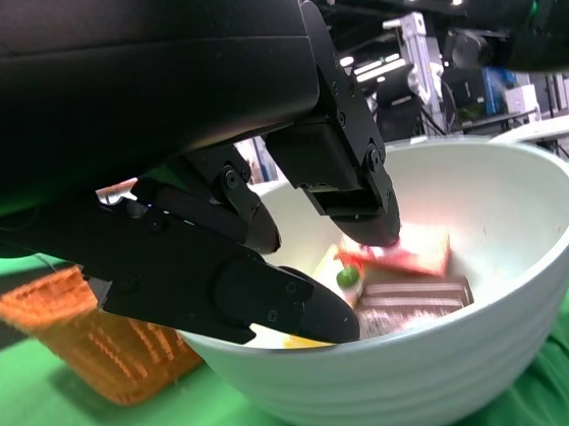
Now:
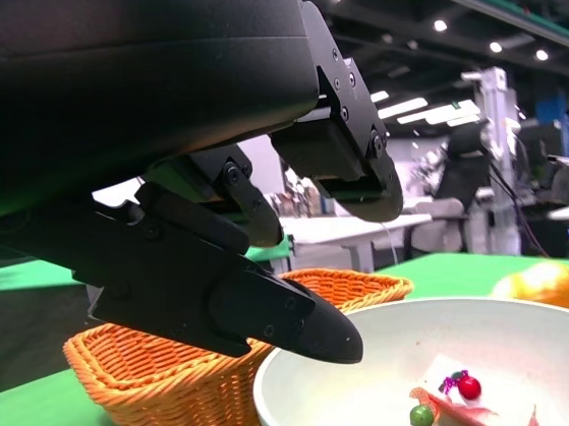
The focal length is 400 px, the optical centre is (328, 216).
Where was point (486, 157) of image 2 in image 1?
[415, 101]
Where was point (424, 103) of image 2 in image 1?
[352, 60]
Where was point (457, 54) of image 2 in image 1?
[376, 7]
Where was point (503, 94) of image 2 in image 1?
[423, 38]
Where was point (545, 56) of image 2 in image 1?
[460, 1]
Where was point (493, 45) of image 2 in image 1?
out of view
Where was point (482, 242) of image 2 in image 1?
hidden
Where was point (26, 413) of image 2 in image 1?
out of view
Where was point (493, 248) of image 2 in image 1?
hidden
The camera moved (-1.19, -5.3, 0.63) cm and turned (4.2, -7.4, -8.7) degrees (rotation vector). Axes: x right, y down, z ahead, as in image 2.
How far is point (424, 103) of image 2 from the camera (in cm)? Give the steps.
In image 1: (352, 60)
Lens distortion: small
Without the rotation = (352, 60) rotated by (-4.2, 7.4, 8.7) degrees = (424, 99)
Shift in y = 99 - 103 = -4 px, too small to triangulate
Depth by eye ~ 559.4 cm
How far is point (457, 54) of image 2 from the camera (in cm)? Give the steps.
In image 1: (376, 7)
Lens distortion: small
Without the rotation = (376, 7) rotated by (-4.2, 7.4, 8.7) degrees = (456, 51)
Shift in y = 51 - 54 = -3 px, too small to triangulate
Depth by eye ~ 542.8 cm
